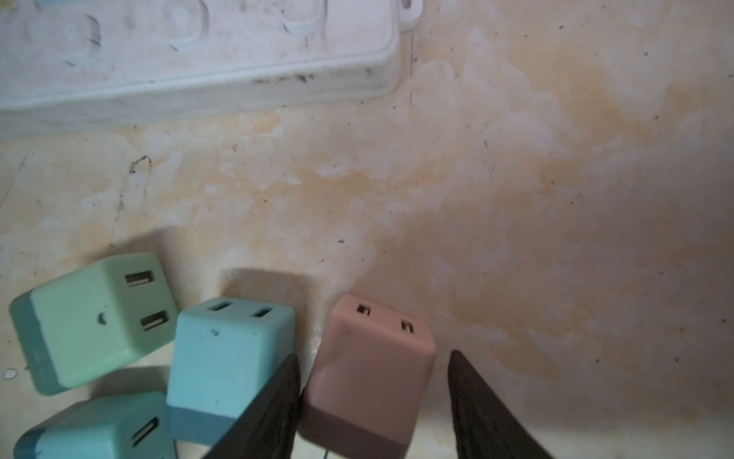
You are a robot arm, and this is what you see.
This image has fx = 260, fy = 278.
camera to the surface at (568, 126) distance pls
(Unit: cm) -> approx. 10.6 cm
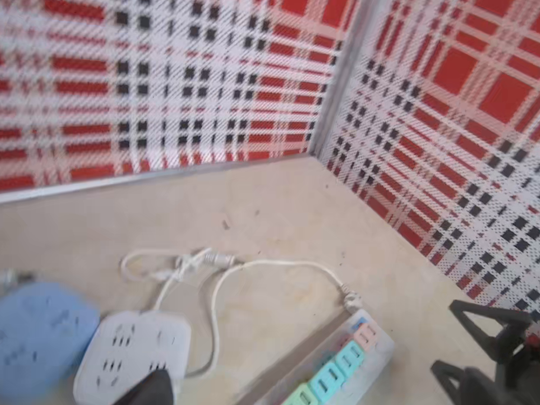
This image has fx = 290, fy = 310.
camera to the surface at (53, 32) distance pls
(Unit: cm) -> approx. 45.0 cm
